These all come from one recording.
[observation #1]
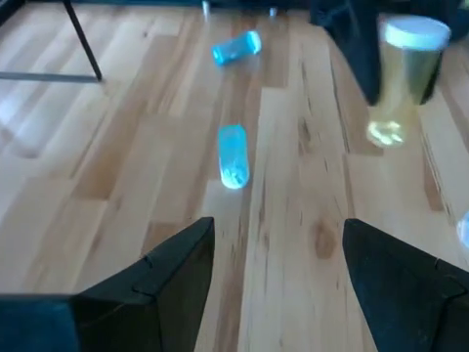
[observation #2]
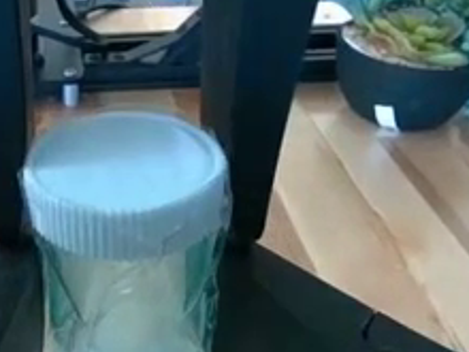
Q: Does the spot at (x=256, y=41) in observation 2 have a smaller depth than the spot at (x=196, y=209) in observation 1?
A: Yes
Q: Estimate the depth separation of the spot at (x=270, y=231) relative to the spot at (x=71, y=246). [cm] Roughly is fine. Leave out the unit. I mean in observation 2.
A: 33
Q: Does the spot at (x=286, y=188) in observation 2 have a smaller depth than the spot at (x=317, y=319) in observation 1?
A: No
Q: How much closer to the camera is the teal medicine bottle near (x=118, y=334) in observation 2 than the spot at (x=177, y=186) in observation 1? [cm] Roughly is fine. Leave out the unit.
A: 21
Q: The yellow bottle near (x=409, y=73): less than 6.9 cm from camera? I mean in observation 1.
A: No
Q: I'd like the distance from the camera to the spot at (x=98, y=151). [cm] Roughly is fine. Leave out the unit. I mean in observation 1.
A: 34
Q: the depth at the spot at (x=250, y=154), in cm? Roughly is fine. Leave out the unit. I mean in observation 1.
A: 32
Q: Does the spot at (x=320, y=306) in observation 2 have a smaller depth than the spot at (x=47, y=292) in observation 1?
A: Yes
